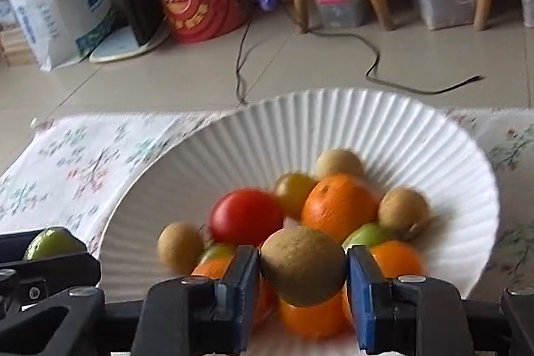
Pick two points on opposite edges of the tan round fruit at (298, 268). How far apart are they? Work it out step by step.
True size ≈ 2.0 cm
Endpoints: (274, 288), (334, 240)
Size in pixels = √((334 - 274)² + (288 - 240)²) = 77 px
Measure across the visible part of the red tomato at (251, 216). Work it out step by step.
True size ≈ 3.9 cm
Endpoints: (209, 214), (283, 219)
Size in pixels = √((283 - 209)² + (219 - 214)²) = 74 px
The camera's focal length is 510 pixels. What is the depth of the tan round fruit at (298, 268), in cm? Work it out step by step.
Distance from the camera = focal length × true size / size in pixels = 510 × 2.0 / 77 = 13.2 cm
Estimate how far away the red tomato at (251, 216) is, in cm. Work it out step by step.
Distance from the camera = focal length × true size / size in pixels = 510 × 3.9 / 74 = 26.9 cm
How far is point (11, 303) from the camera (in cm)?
15.4
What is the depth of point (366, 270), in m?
0.111
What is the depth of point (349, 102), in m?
0.315
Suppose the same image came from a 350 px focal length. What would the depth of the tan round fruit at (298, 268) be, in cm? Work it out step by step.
Distance from the camera = focal length × true size / size in pixels = 350 × 2.0 / 77 = 9.1 cm
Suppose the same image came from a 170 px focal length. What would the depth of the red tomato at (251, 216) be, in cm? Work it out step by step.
Distance from the camera = focal length × true size / size in pixels = 170 × 3.9 / 74 = 9.0 cm
